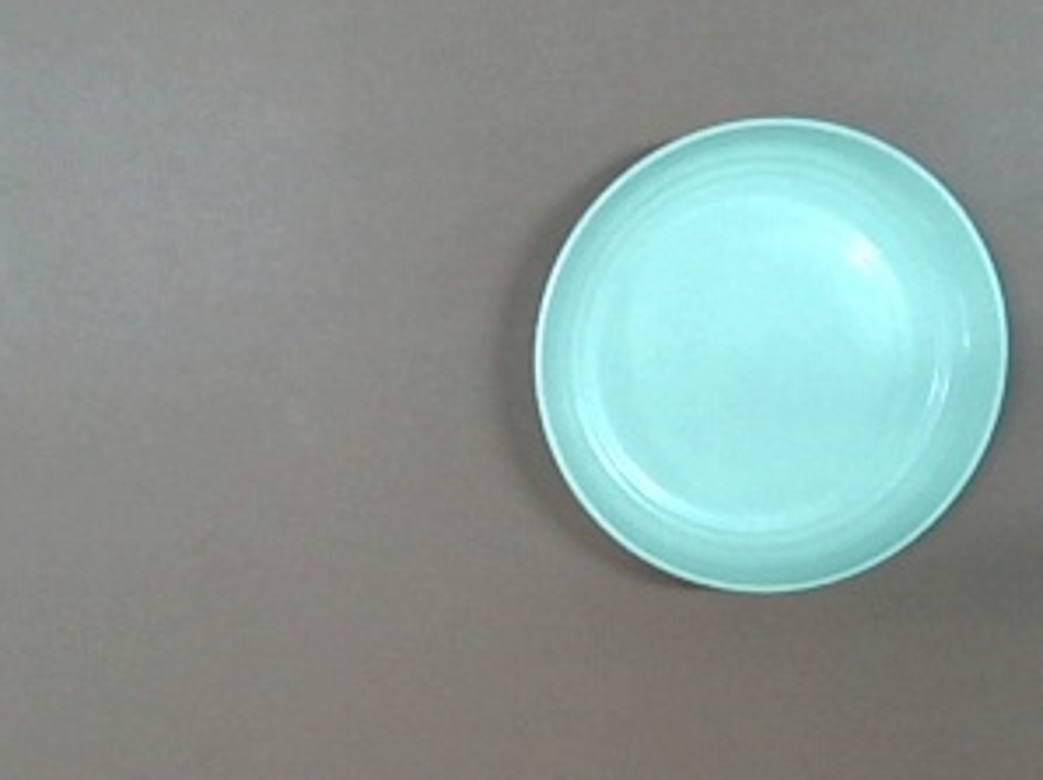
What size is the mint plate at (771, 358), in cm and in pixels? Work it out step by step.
Real size ≈ 20.1 cm
Edges: (533, 356), (1009, 356)
Size in pixels = 1009 - 533 = 476 px
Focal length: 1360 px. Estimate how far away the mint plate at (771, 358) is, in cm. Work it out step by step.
Distance = focal length · real size / size in pixels = 1360 · 20.1 / 476 = 57.4 cm
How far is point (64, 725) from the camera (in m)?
0.623
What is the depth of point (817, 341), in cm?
58.9
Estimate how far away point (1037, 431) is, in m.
0.601
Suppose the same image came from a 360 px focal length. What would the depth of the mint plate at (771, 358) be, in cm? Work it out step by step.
Distance = focal length · real size / size in pixels = 360 · 20.1 / 476 = 15.2 cm
